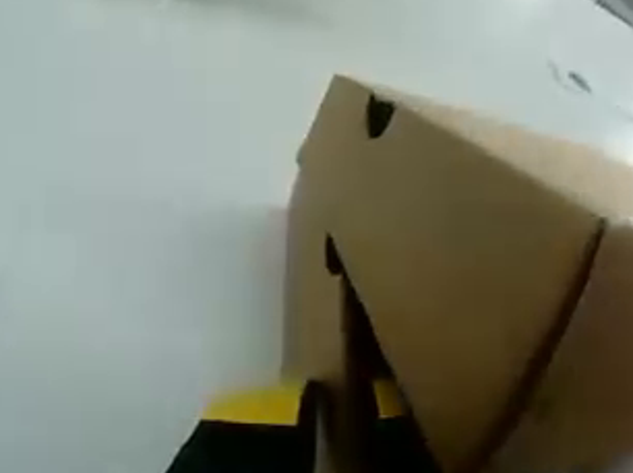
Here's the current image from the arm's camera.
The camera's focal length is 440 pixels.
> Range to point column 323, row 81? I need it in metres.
0.32
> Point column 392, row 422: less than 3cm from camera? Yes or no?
No
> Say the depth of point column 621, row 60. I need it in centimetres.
64
